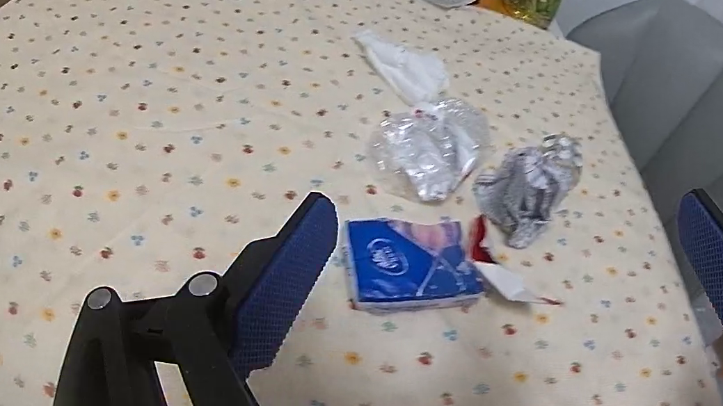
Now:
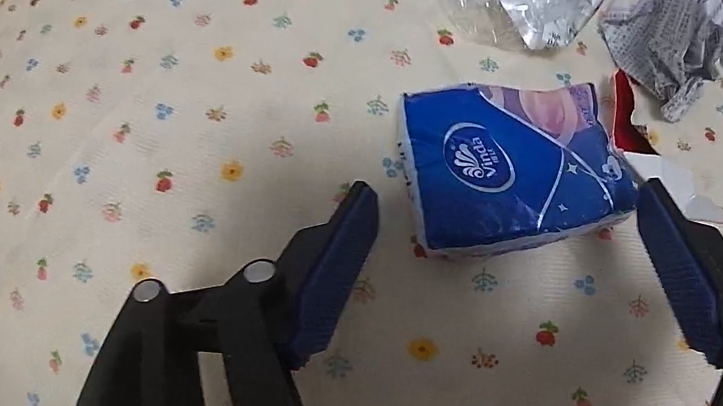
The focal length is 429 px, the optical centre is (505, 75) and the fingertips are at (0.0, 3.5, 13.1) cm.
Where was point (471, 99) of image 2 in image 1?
[383, 226]
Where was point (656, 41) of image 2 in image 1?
[508, 196]
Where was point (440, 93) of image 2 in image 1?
[366, 222]
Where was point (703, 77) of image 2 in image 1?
[539, 219]
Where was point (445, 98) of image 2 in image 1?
[369, 225]
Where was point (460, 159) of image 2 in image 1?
[377, 257]
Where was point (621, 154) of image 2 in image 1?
[472, 262]
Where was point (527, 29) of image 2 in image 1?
[421, 188]
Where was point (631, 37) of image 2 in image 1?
[494, 193]
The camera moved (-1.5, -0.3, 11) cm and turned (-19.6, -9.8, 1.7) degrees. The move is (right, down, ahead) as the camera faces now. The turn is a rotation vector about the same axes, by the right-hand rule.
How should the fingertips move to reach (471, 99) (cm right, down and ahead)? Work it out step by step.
Match in image 1: (383, 226)
Lens distortion: too large to triangulate
Estimated depth: about 13.9 cm
Right of the camera = (x - centre x) * depth / focal length = (471 - 505) * 13.9 / 429 = -1.1 cm
Down from the camera = (y - centre y) * depth / focal length = (99 - 75) * 13.9 / 429 = 0.8 cm
From the fingertips = (right, down, depth) - fingertips = (-1.1, 0.8, 13.9) - (0.0, 3.5, 13.1) = (-1.1, -2.7, 0.8) cm
Would closing now pinch that exact spot? no
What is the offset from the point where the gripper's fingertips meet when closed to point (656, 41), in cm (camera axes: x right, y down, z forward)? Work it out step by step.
Match in image 1: (508, 196)
Lens distortion: too large to triangulate
Estimated depth: about 18.1 cm
Right of the camera: about 6.7 cm
Down from the camera: about -1.5 cm
From the fingertips = (right, down, depth) - fingertips = (6.7, -1.5, 18.1) - (0.0, 3.5, 13.1) = (6.7, -5.0, 5.0) cm
Would closing now pinch that exact spot? no
